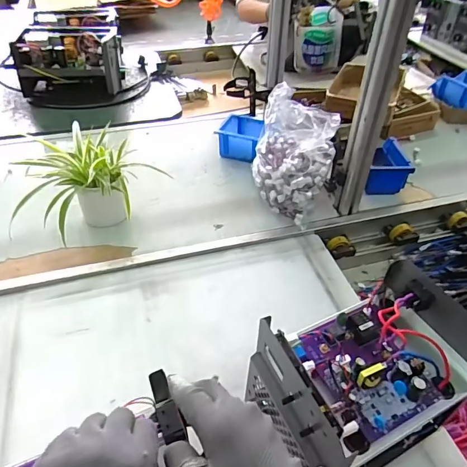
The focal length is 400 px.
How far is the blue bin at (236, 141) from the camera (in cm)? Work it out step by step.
Endpoints: (215, 132), (262, 132)
Physical size ≈ 11.8 cm
Size in the image = 262 - 215 = 47 px
Distance = focal length * physical size / size in the image = 400 * 11.8 / 47 = 100.4 cm
